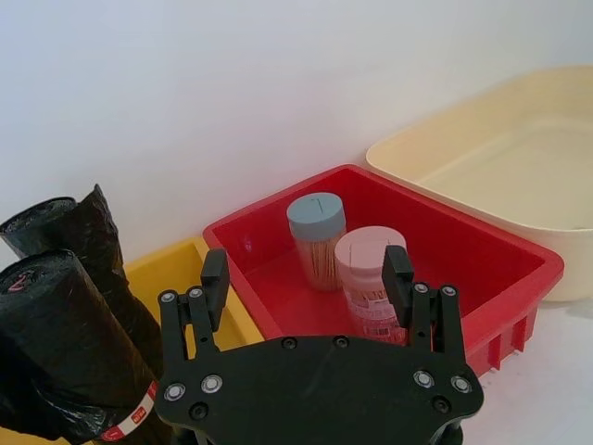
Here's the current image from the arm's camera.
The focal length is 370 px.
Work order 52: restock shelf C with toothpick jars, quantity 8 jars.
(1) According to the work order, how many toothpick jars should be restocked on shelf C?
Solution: The work order calls for 8 jars.
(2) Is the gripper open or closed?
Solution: It is open.
(3) Please identify which of point (457, 184) and point (254, 371) is nearest the camera.
Solution: point (254, 371)
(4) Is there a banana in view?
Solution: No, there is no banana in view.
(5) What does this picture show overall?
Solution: A black gripper reaches toward a red bin holding two lidded containers, with a yellow bin of black plastic rolls on the left and a cream-coloured tub on the right.
(6) How much distance separates the camera from the garbage bag at (56, 343)? Roughly is fine.
Solution: approximately 0.16 m
